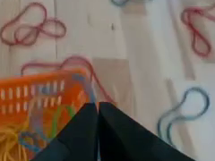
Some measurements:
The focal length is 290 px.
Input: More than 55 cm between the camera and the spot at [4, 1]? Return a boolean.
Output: False
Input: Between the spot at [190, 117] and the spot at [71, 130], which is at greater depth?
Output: the spot at [190, 117]
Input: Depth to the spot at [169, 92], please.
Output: The camera is 36.2 cm from the spot at [169, 92].
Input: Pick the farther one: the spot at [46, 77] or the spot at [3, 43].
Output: the spot at [3, 43]
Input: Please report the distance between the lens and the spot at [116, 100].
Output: Maybe 33.5 cm.
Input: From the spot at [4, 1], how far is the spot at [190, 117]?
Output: Roughly 27.0 cm in a straight line.
